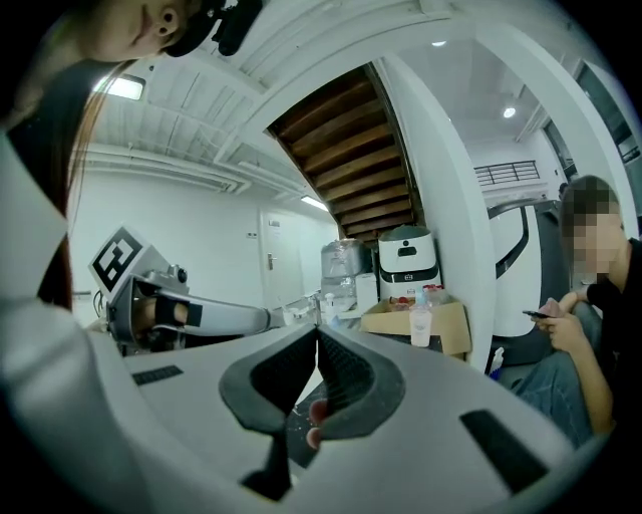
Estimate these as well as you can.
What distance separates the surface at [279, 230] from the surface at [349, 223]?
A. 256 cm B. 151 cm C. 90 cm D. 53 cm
B.
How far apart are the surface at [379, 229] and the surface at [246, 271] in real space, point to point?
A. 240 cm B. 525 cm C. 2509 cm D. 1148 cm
A.
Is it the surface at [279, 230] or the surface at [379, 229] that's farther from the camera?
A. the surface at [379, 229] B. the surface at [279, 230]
B.
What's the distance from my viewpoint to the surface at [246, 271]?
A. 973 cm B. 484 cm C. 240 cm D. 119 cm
C.
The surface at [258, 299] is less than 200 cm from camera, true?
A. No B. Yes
A.
